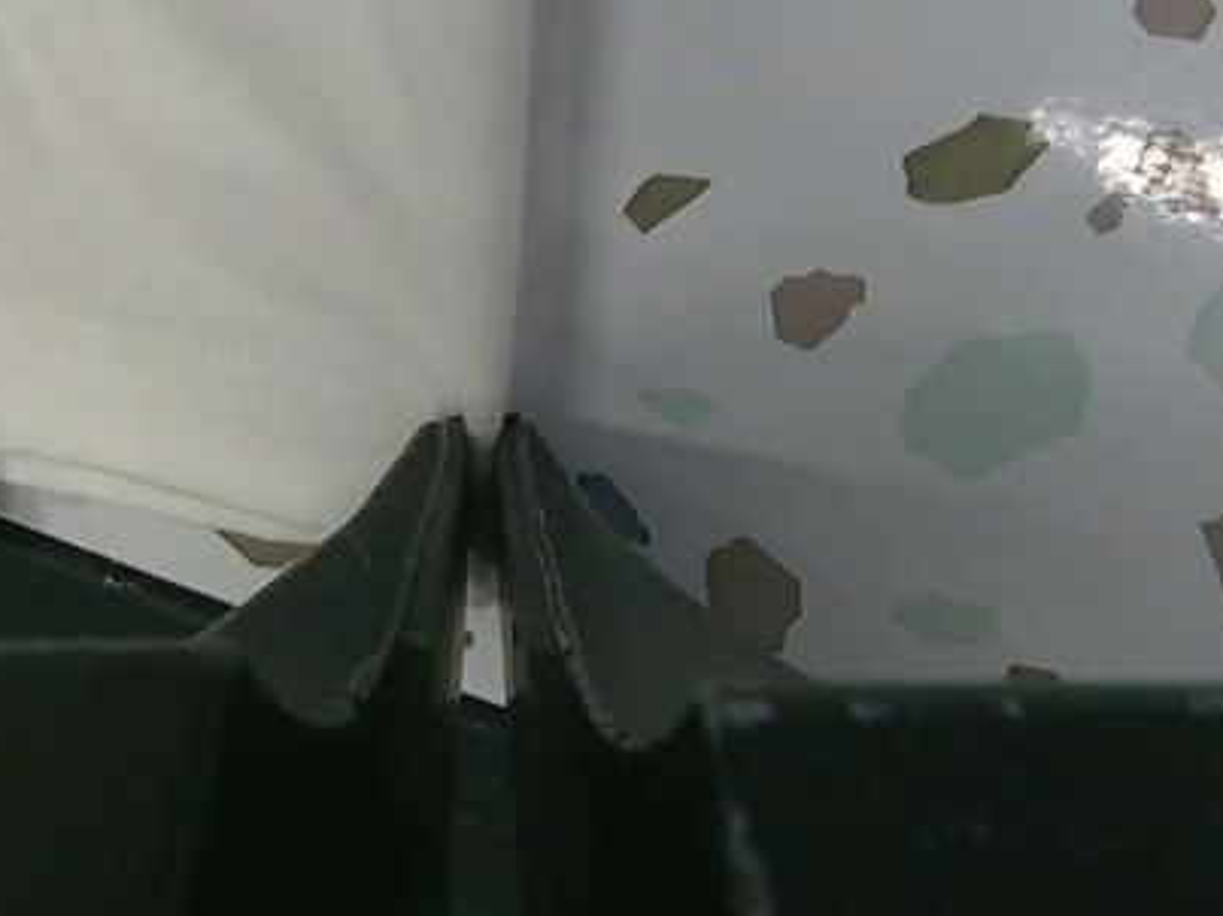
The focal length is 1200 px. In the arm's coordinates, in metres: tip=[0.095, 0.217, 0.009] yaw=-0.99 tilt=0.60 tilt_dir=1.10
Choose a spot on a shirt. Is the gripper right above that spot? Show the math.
Shirt: pixel (104, 19)
Spot straight below the gripper: (480, 453)
Gap right in the picture ≈ -0.044 m
Gap up in the picture ≈ 0.053 m
Picture right, in the arm's axes = (cos(yaw), sin(yaw)) = (cos(-0.99), sin(-0.99)) = (0.549, -0.836)
Picture up, in the arm's axes = (-sin(yaw), cos(yaw)) = (0.836, 0.549)
Move = gap right * picture right + gap up * picture up = -0.044 * (0.549, -0.836) + 0.053 * (0.836, 0.549) = (0.020, 0.066) m
Goal = tip + move = (0.095, 0.217) + (0.020, 0.066) = (0.115, 0.283) m
Distance to move = sqrt(0.020^2 + 0.066^2) = 0.069 m
Lined up (within 0.02 m)? 0.069 >= 0.02, so no
